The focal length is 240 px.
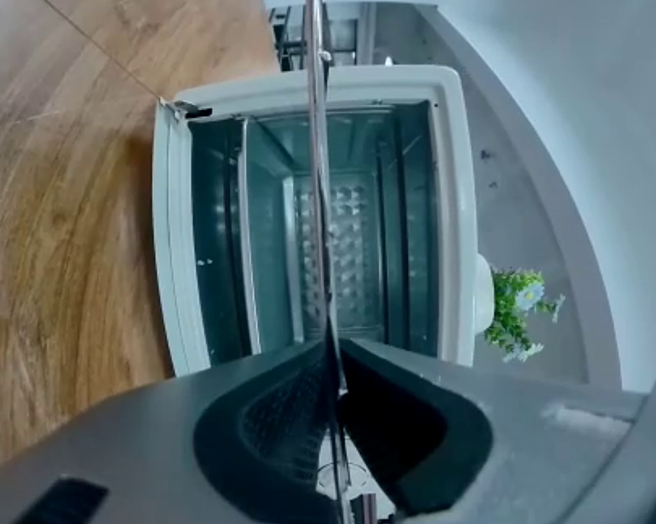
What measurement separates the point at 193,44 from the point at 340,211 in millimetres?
333

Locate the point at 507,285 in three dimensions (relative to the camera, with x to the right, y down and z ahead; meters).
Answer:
(0.224, 0.037, 0.269)

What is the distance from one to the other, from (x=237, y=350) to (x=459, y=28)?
277.6 cm

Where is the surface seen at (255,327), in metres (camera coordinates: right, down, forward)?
(-0.064, 0.059, 0.214)

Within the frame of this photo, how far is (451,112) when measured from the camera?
158 millimetres

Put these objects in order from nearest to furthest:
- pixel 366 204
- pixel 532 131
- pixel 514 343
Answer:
pixel 514 343 < pixel 366 204 < pixel 532 131

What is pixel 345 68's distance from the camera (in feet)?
0.508

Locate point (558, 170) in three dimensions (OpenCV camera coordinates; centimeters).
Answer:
(126.8, -44.5, 96.9)

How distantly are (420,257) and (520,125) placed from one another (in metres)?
1.685

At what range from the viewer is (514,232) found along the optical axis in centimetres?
265.7

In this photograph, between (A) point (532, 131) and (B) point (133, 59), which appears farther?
(A) point (532, 131)

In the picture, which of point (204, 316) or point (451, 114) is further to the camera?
point (204, 316)

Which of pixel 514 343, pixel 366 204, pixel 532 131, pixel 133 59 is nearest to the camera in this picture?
pixel 133 59

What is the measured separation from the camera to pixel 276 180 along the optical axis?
33.4 centimetres

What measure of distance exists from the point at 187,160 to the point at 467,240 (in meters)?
0.243

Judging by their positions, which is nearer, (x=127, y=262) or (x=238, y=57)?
(x=127, y=262)

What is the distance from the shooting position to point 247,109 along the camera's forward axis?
0.568 feet

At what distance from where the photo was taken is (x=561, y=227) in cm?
102.6

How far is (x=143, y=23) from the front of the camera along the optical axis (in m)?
0.119

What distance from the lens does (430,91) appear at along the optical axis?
0.518ft

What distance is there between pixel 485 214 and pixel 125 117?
391.2 centimetres

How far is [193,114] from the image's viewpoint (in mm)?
172

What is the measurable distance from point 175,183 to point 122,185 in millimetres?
42
